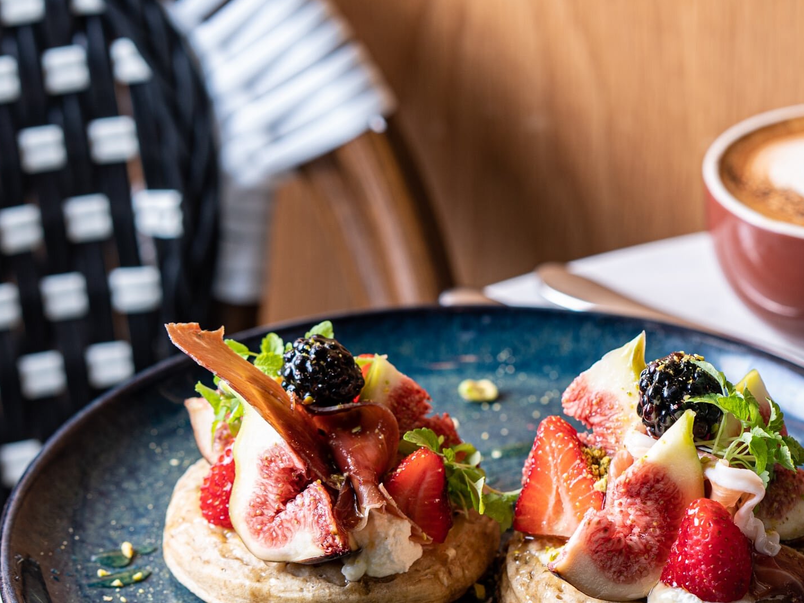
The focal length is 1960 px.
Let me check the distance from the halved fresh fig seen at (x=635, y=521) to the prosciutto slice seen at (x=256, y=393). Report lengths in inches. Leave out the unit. 4.3
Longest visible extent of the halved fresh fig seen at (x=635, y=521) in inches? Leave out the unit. 2.2
